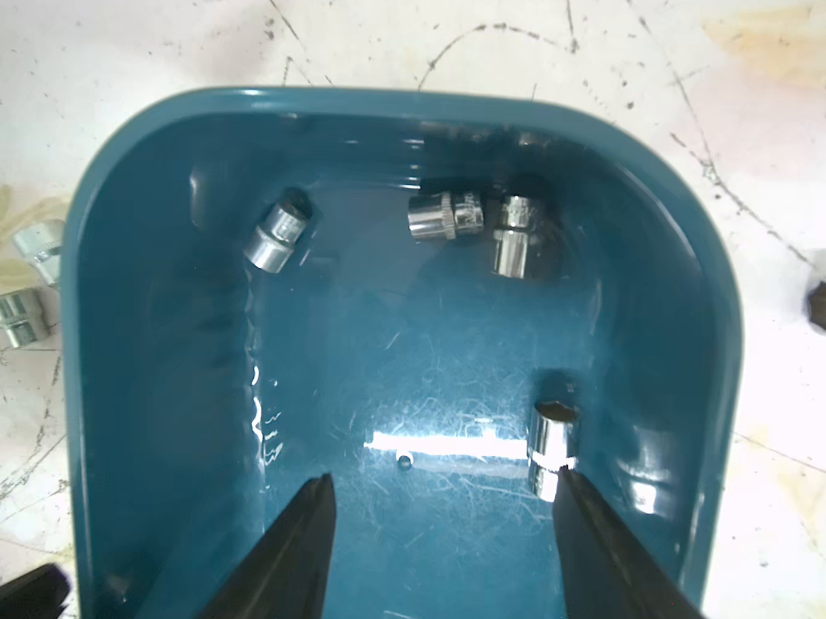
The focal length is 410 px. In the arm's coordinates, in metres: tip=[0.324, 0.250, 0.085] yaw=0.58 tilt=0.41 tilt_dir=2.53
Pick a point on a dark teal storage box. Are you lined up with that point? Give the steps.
Dark teal storage box: pixel (248, 381)
Where the gripper would land: (469, 389)
Gap right in the picture ≈ -0.092 m
Gap up in the picture ≈ -0.002 m
Picture right, in the arm's axes = (cos(yaw), sin(yaw)) = (cos(0.58), sin(0.58)) = (0.836, 0.548)
Picture up, in the arm's axes = (-sin(yaw), cos(yaw)) = (-0.548, 0.836)
Move = gap right · picture right + gap up · picture up = -0.092 · (0.836, 0.548) + (-0.002) · (-0.548, 0.836) = (-0.076, -0.052) m
Goal = tip + move = (0.324, 0.250) + (-0.076, -0.052) = (0.248, 0.198) m
Distance to move = √((-0.076)² + (-0.052)²) = 0.092 m
Lined up (within 0.02 m)? 0.092 ≥ 0.02, so no
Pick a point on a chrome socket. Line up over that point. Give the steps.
Chrome socket: pixel (16, 310)
Where the gripper would land: (469, 389)
Gap right in the picture ≈ -0.202 m
Gap up in the picture ≈ 0.024 m
Picture right, in the arm's axes = (cos(yaw), sin(yaw)) = (cos(0.58), sin(0.58)) = (0.836, 0.548)
Picture up, in the arm's axes = (-sin(yaw), cos(yaw)) = (-0.548, 0.836)
Move = gap right · picture right + gap up · picture up = -0.202 · (0.836, 0.548) + 0.024 · (-0.548, 0.836) = (-0.182, -0.091) m
Goal = tip + move = (0.324, 0.250) + (-0.182, -0.091) = (0.142, 0.159) m
Distance to move = √((-0.182)² + (-0.091)²) = 0.203 m
Lined up before the move (within 0.02 m)? 0.203 ≥ 0.02, so no
